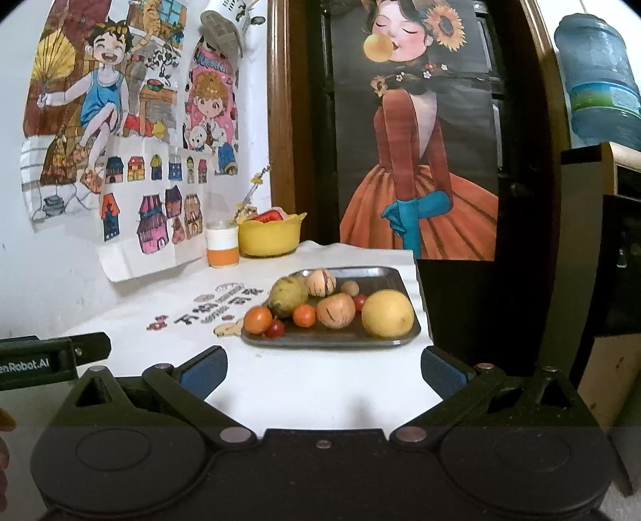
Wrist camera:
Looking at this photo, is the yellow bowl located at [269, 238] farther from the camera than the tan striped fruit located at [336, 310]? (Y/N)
Y
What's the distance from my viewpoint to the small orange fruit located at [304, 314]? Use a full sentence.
Relative to the camera, the small orange fruit located at [304, 314] sits at a depth of 35.8 centimeters.
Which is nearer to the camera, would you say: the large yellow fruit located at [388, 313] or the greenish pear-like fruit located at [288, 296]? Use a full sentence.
Weighing the large yellow fruit located at [388, 313] against the greenish pear-like fruit located at [288, 296] for camera distance, the nearer is the large yellow fruit.
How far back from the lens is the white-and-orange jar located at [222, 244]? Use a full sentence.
From the lens, the white-and-orange jar located at [222, 244] is about 67.0 centimeters away.
